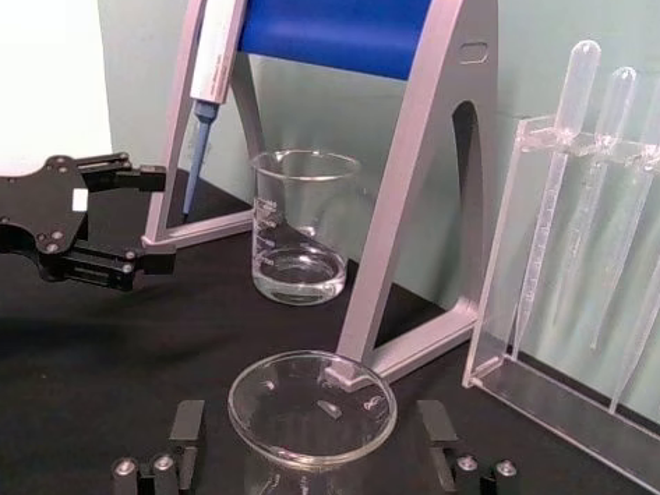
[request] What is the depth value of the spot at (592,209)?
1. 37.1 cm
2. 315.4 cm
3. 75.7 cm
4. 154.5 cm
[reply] 1
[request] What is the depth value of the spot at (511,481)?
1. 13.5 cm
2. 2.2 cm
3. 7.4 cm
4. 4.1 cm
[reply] 1
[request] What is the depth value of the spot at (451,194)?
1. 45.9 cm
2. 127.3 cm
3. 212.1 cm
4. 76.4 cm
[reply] 1
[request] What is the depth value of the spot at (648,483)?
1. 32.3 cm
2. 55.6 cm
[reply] 1
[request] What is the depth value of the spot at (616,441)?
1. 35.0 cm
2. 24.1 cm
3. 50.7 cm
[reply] 1
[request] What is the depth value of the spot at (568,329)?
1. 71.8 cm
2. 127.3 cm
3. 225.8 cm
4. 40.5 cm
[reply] 4
